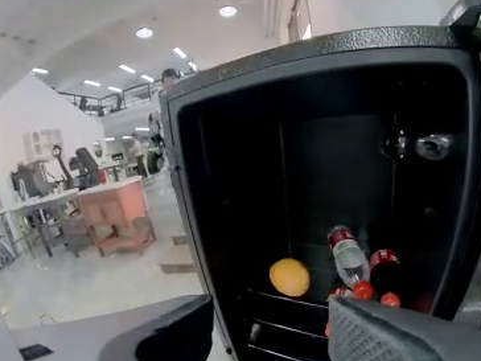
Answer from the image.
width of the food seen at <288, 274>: 7.8 cm
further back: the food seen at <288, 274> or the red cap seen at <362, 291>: the food
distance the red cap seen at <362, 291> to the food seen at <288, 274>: 13.8 cm
